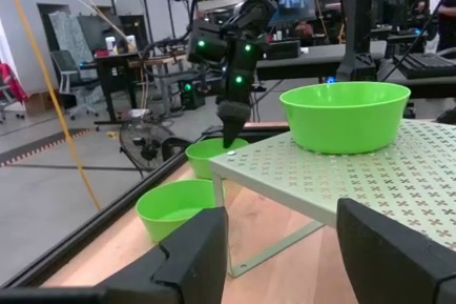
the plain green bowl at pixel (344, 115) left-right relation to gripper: right
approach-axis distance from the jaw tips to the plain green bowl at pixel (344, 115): 0.176m
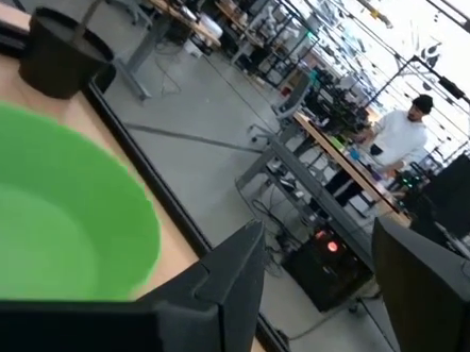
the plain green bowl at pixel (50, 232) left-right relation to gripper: left
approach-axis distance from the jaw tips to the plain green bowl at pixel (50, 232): 0.071m
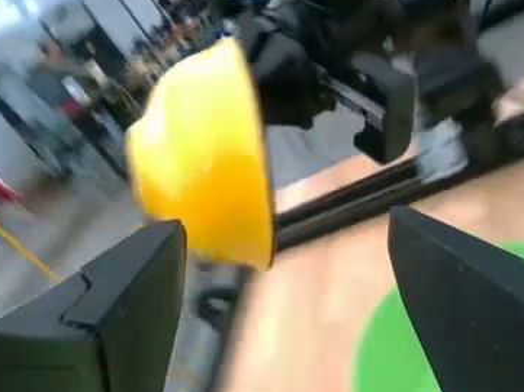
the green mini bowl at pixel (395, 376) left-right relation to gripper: right
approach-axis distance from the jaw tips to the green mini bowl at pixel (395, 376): 0.071m
